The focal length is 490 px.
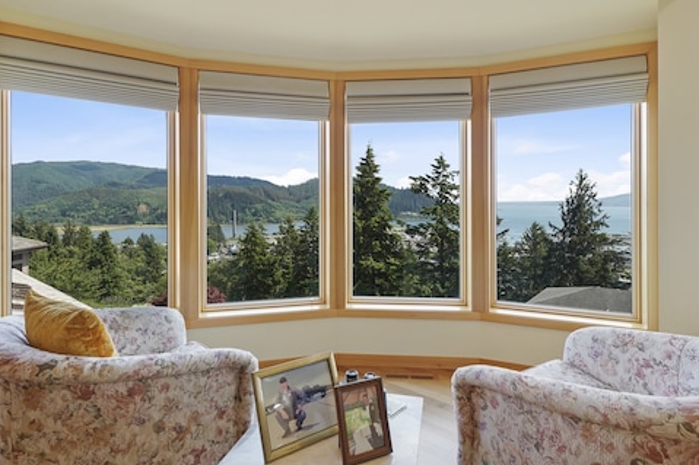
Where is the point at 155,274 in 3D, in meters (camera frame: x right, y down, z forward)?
(-1.38, 0.30, 3.50)

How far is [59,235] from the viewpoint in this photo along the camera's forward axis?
3189 mm

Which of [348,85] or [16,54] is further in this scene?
[348,85]

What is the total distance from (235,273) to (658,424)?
296 centimetres

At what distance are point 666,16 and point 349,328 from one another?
9.29 ft

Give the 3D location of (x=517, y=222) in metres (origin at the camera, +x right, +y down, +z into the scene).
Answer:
(1.26, -0.08, 3.71)

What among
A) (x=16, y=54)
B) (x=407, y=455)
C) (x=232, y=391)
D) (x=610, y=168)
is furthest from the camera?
(x=610, y=168)

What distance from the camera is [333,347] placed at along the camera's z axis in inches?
153

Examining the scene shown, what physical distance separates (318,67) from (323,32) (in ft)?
1.73

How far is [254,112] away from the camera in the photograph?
362cm

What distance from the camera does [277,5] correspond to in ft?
9.22

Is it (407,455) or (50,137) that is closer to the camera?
(407,455)

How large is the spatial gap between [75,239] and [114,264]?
298mm

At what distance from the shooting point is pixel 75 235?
3.25 m

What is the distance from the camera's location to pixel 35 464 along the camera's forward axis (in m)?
1.73

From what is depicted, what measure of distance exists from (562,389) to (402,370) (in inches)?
90.0

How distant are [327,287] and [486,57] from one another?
214 centimetres

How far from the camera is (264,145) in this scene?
381 centimetres

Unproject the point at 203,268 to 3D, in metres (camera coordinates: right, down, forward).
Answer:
(-1.08, 0.26, 3.63)

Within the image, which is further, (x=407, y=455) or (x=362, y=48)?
(x=362, y=48)

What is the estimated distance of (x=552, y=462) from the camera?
5.30ft

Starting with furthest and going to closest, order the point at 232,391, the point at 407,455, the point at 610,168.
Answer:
the point at 610,168
the point at 232,391
the point at 407,455

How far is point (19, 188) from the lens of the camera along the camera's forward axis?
3029 millimetres
